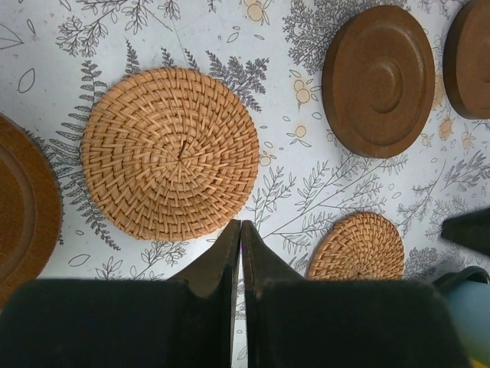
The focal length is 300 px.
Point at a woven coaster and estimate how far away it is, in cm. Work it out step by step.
Pixel: (171, 142)
Edges: (81, 154), (258, 154)
Size in pixels = 258 - 81 = 177 px
True size ~ 9.7 cm
Depth = focal length * true size / size in pixels = 300 * 9.7 / 177 = 16.4 cm
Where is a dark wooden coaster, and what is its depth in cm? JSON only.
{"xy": [378, 78], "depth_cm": 21.9}
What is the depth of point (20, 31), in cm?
13.3
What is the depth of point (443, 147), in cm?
27.8
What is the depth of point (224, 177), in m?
0.179
